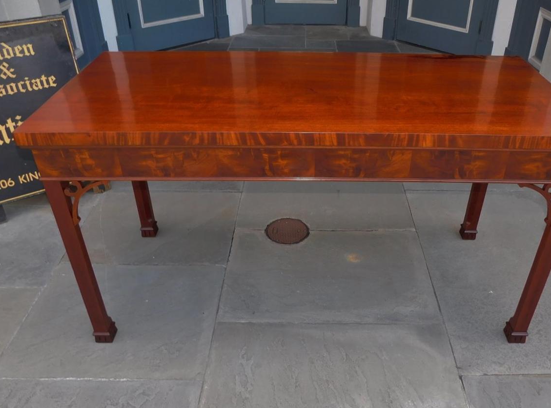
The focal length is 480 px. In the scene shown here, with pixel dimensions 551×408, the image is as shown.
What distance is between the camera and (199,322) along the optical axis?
2111 millimetres

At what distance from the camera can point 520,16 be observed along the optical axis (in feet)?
13.2

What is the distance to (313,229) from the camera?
8.73 feet

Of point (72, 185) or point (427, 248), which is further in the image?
point (427, 248)

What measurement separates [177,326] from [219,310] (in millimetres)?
188

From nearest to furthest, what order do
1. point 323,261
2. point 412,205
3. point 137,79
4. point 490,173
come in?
point 490,173 < point 137,79 < point 323,261 < point 412,205

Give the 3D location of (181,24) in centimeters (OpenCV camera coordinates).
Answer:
(-101, -193, 524)

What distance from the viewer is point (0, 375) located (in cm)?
193

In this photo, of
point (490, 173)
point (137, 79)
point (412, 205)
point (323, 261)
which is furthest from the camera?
point (412, 205)

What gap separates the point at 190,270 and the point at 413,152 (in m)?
1.34

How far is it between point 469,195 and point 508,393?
110 centimetres

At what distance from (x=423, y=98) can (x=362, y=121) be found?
32 centimetres

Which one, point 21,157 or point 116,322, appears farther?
point 21,157

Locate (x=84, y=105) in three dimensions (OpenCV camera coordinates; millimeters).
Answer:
(-632, -327, 1644)

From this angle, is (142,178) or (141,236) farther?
(141,236)

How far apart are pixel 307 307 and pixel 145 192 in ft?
3.35

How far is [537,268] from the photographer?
176 centimetres

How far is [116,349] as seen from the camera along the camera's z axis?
2.01 m

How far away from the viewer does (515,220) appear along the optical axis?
2.67 metres

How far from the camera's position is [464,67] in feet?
6.40

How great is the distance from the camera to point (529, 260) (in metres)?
2.38

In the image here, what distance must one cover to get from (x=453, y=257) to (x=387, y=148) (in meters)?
1.19

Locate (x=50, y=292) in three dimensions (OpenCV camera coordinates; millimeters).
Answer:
(-1035, 408, 2323)
